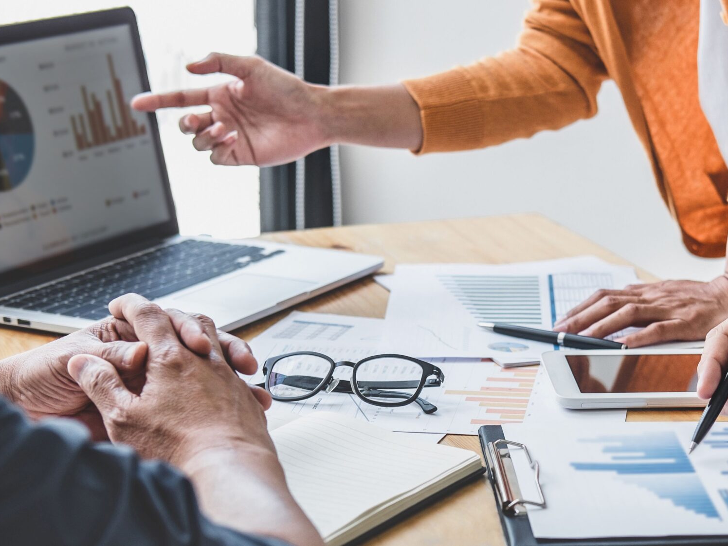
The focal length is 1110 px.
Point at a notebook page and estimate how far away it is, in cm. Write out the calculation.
Position in the image: (354, 465)
Endpoints: (284, 467), (476, 458)
Span in the image = sqrt((476 - 284)^2 + (467 - 458)^2) = 192 px
Real span ≈ 11.2 cm
Depth = focal length * real span / span in the image = 1110 * 11.2 / 192 = 64.8 cm
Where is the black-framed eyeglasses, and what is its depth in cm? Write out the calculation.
Position in the image: (362, 382)
Endpoints: (262, 372), (442, 383)
Span in the image = sqrt((442 - 262)^2 + (383 - 372)^2) = 180 px
Real span ≈ 12.7 cm
Depth = focal length * real span / span in the image = 1110 * 12.7 / 180 = 78.3 cm
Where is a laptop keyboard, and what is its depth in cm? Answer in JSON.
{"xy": [137, 277], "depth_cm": 99.9}
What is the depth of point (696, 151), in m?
1.105
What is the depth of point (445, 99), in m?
1.082
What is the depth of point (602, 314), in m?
0.888
